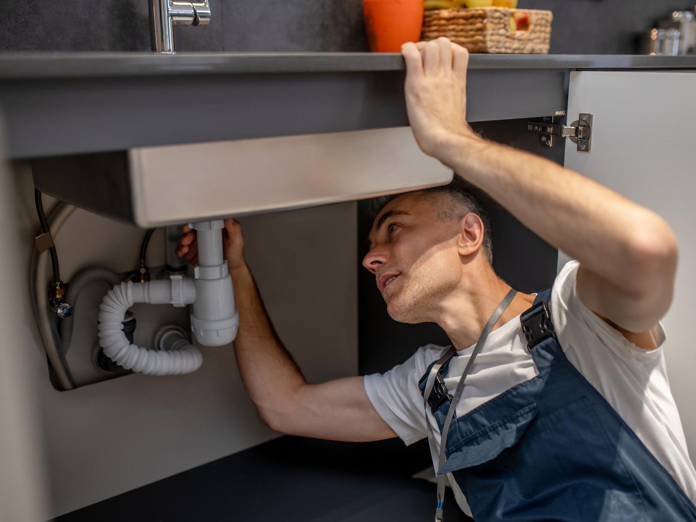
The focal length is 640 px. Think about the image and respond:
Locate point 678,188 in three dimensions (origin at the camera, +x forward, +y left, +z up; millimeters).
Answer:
(996, -516, 113)

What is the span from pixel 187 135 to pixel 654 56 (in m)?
0.89

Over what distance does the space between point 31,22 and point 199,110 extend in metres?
0.58

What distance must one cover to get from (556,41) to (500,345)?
3.36 feet

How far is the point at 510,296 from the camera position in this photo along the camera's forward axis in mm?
1151

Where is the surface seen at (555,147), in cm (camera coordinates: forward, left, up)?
(113, -37, 20)

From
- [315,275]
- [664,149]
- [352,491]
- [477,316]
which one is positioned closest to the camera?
[664,149]

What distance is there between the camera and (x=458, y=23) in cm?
126

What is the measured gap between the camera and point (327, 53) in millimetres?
807

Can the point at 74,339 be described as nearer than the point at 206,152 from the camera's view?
No

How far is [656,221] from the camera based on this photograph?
2.38ft

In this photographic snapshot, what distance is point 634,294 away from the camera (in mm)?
755

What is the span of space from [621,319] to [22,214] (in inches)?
40.0

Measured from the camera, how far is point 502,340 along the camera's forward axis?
1.11 meters

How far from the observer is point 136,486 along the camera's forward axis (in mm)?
1468

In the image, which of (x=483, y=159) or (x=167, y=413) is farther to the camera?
(x=167, y=413)

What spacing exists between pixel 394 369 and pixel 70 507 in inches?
29.5

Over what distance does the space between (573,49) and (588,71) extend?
813mm

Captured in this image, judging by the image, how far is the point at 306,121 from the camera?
79 centimetres

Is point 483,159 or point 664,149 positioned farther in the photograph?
point 664,149

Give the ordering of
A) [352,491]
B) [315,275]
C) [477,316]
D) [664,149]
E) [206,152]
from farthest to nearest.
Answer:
[315,275]
[352,491]
[477,316]
[664,149]
[206,152]

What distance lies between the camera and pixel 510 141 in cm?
123

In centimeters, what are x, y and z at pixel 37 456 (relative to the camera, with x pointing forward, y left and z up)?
(47, 22, -14)
